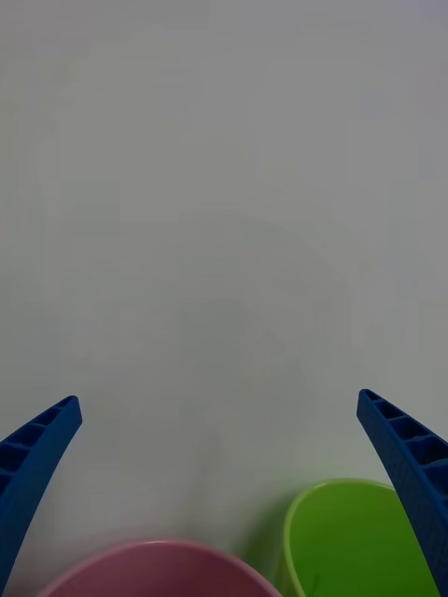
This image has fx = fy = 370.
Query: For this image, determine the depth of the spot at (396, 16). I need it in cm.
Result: Roughly 29.8cm.
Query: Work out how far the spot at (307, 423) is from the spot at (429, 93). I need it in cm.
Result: Approximately 30.0cm.
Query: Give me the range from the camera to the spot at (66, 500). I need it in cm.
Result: Depth: 23.3cm.
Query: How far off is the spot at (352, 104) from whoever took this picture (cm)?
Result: It's roughly 28.8cm from the lens.
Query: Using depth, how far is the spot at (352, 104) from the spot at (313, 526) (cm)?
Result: It comes to 35.6cm.
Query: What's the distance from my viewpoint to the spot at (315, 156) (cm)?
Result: Approximately 27.9cm.
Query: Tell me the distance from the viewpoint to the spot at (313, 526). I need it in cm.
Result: I'd say 31.9cm.
